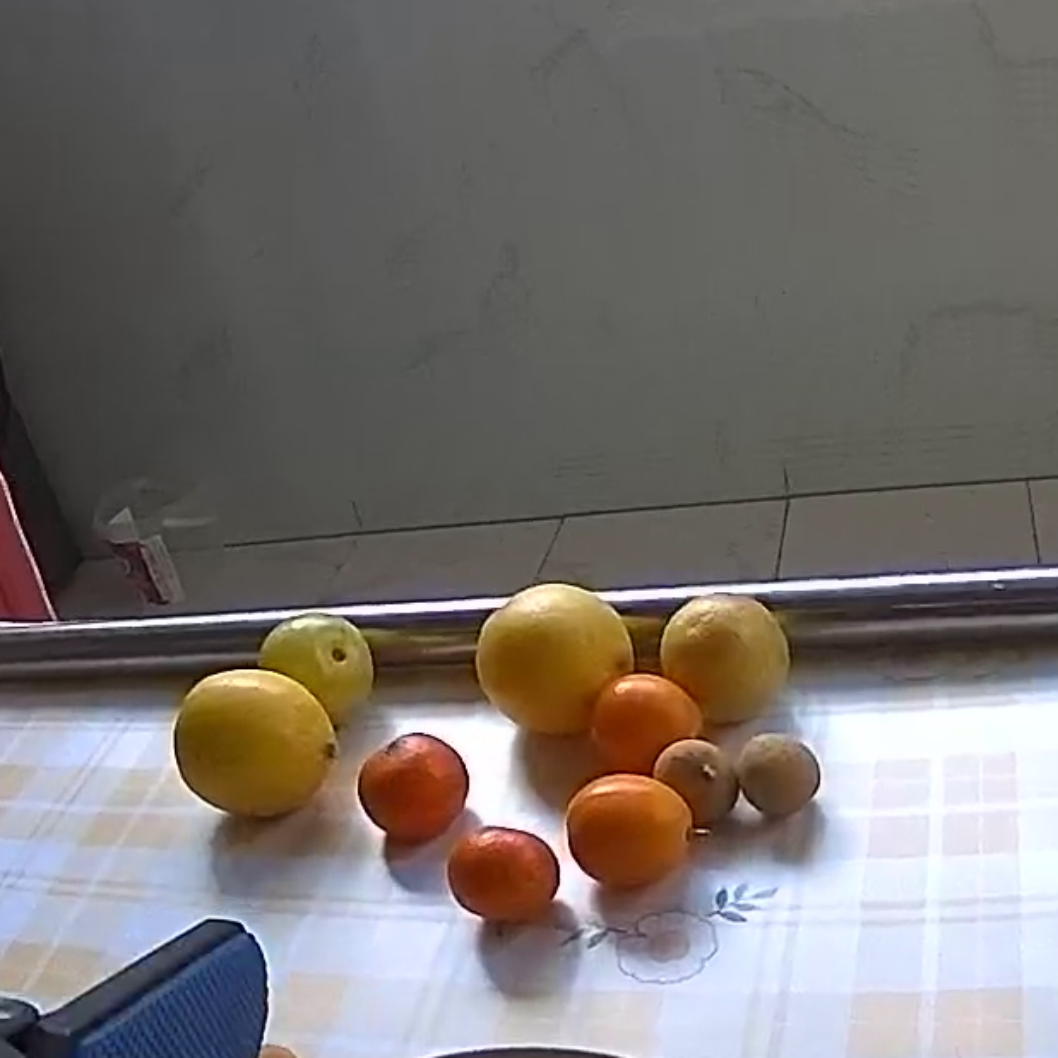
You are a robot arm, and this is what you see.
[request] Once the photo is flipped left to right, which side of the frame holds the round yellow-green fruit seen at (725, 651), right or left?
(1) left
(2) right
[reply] (1) left
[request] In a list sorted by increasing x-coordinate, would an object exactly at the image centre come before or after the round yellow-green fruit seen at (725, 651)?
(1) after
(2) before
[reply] (2) before
